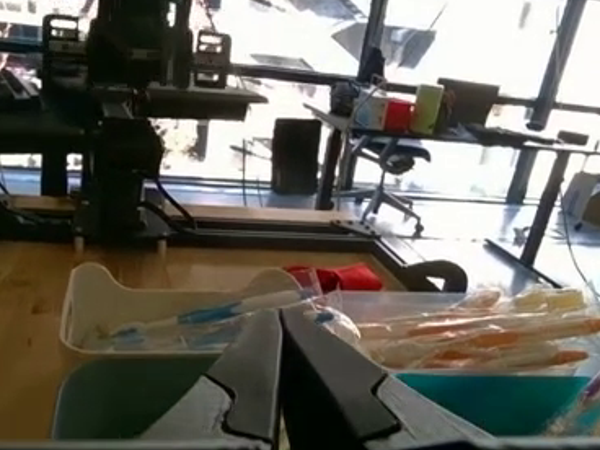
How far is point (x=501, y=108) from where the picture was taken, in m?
Roughly 4.069 m.
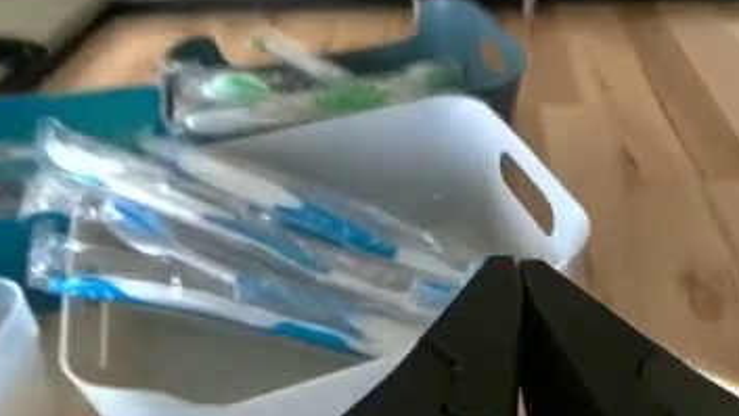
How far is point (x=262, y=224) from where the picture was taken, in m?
Roughly 0.316 m.
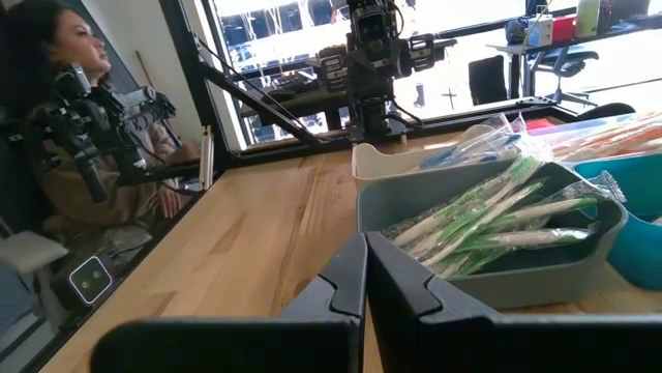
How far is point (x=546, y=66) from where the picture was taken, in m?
Roughly 3.020 m.
